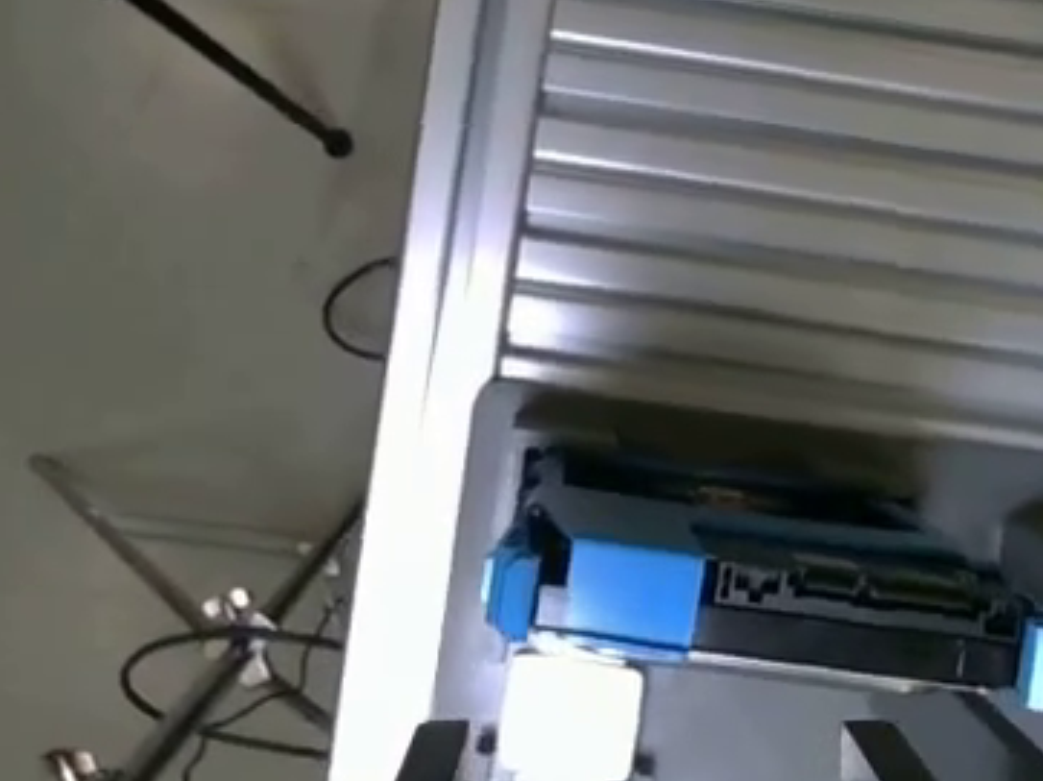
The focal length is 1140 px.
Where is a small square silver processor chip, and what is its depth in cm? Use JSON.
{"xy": [569, 724], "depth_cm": 35.8}
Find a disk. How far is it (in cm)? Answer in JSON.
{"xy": [776, 595], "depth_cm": 22.2}
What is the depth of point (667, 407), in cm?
37.4
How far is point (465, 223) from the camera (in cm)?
37.6
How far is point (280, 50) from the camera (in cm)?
121.2
